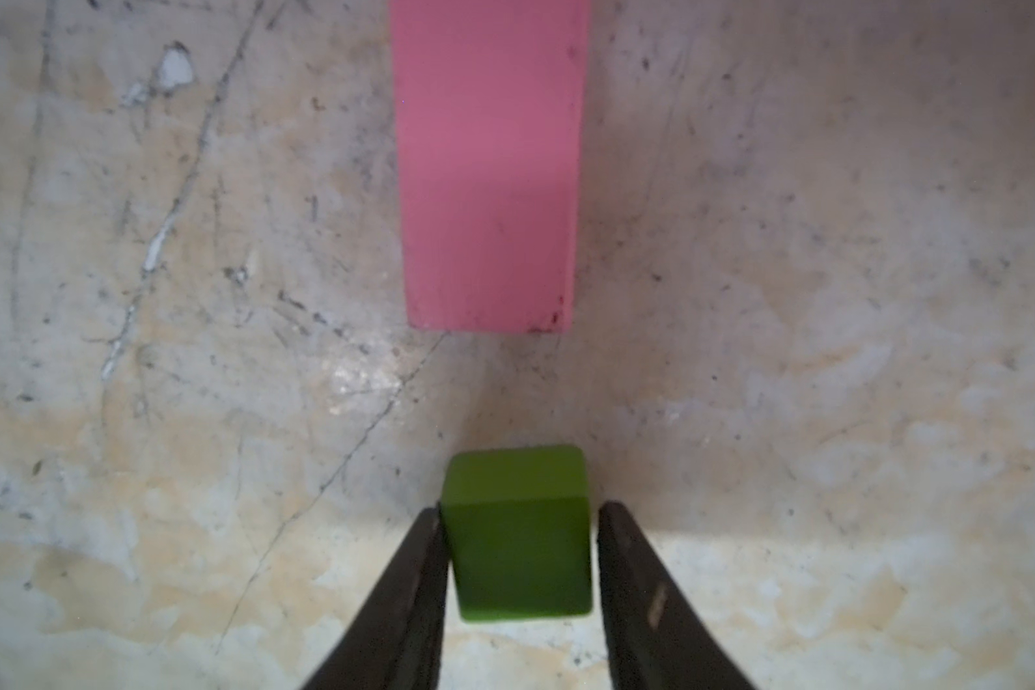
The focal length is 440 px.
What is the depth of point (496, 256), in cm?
7.2
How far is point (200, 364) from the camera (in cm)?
9.6
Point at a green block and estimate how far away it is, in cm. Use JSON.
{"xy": [515, 509], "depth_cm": 8.4}
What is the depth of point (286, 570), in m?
0.112
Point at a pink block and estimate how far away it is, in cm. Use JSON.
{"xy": [468, 129], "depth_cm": 6.7}
